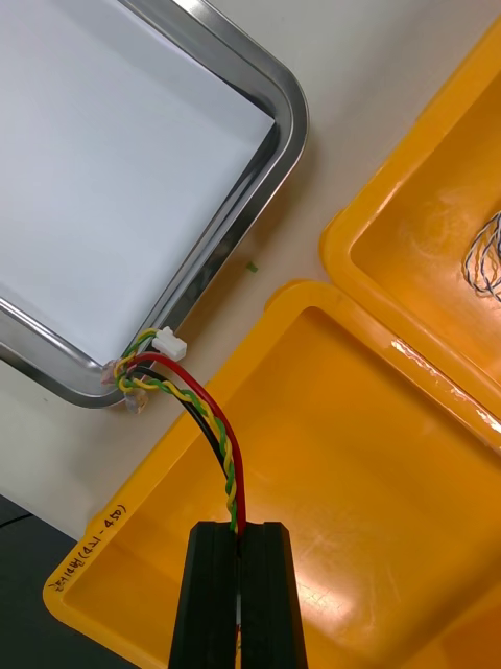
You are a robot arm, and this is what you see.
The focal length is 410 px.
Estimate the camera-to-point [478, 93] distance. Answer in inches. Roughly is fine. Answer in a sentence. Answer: In camera coordinates, point [478, 93] has a depth of 8 inches.
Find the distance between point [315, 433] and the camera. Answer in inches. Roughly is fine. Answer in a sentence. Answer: In this image, the depth of point [315, 433] is roughly 13 inches.
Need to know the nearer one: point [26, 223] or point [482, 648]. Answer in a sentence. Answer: Measured from the camera, the closer of point [26, 223] and point [482, 648] is point [26, 223].
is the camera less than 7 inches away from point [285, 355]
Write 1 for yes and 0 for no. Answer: 0
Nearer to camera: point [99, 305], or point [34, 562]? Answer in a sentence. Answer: Of point [99, 305] and point [34, 562], the shallower in depth is point [99, 305].
